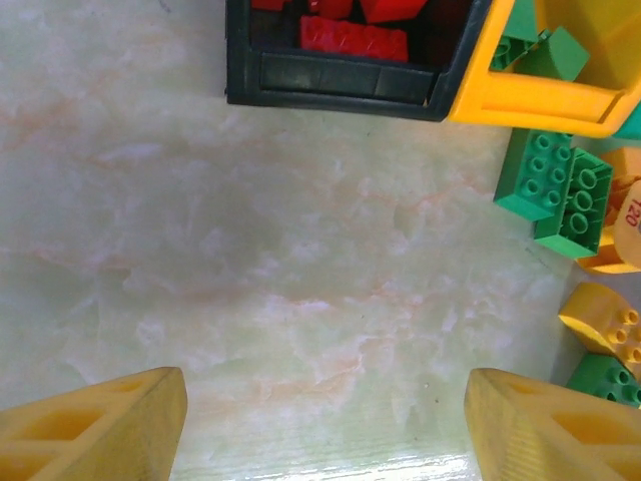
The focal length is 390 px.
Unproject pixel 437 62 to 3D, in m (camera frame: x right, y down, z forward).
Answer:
(0.063, -0.095, 0.210)

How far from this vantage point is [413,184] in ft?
0.793

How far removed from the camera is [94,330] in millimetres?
185

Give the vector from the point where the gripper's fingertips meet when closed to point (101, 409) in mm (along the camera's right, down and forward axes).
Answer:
(-41, 1, -25)

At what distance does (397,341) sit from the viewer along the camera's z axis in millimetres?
223

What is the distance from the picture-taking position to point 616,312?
242mm

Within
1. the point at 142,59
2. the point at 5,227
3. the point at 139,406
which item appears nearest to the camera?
the point at 139,406

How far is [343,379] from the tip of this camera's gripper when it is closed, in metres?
0.125

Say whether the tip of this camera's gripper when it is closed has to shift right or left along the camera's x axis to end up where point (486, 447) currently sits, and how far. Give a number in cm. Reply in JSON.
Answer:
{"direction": "right", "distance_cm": 3.4}

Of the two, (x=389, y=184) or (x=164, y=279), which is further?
(x=389, y=184)

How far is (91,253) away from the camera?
19.0cm

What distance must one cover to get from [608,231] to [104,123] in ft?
0.973

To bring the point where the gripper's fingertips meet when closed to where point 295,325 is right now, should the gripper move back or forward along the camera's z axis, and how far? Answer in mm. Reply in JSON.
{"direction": "forward", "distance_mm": 114}

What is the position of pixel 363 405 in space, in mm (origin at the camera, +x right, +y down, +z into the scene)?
(23, 89, 212)

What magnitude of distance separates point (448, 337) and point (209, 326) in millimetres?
136

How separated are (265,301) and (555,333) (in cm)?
18.7

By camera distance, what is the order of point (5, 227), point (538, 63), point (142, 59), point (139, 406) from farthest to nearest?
1. point (538, 63)
2. point (142, 59)
3. point (5, 227)
4. point (139, 406)

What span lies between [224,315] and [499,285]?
16.7 cm

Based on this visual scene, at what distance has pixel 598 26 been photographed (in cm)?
25.1

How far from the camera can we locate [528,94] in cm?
22.1

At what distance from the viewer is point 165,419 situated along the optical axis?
8.3 centimetres

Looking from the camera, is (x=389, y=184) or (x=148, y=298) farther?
(x=389, y=184)

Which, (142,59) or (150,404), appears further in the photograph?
(142,59)

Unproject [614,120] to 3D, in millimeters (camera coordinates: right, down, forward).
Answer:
(182, -74, 241)

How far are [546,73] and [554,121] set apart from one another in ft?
0.120

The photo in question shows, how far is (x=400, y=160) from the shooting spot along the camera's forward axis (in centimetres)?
24.2
